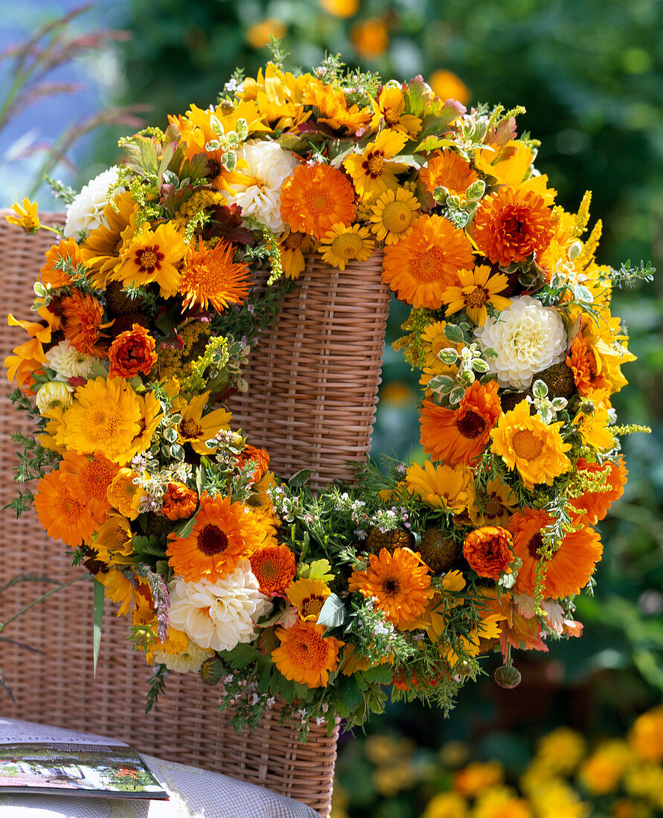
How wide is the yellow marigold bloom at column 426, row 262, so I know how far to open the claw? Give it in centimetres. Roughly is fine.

6 centimetres.

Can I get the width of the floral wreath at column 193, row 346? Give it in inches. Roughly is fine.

15 inches.

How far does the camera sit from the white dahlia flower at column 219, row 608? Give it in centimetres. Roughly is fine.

73 centimetres.

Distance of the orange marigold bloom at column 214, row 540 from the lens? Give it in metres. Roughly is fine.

0.73 metres.

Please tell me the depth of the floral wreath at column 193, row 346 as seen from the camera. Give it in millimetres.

778 millimetres.

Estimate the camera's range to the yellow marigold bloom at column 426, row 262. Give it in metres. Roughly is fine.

0.78 metres.

